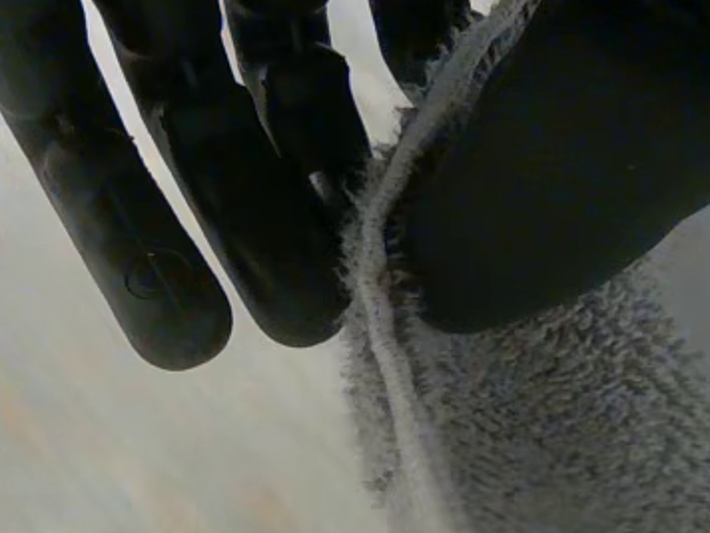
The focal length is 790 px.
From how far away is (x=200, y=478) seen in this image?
0.556 m

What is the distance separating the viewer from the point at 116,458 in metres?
0.563

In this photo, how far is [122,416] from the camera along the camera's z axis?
575 mm

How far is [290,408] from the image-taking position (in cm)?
57.6

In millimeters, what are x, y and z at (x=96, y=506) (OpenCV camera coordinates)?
(-184, 171, 549)

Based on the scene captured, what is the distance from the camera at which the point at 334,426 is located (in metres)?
0.571

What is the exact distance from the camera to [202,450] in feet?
1.852

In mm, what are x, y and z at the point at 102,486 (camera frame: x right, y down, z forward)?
(-181, 158, 555)

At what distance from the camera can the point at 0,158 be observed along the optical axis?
2.174ft

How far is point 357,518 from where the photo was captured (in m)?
0.542

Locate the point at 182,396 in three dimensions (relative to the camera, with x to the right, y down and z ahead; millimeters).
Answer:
(-128, 97, 581)

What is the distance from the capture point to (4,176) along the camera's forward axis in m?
0.656
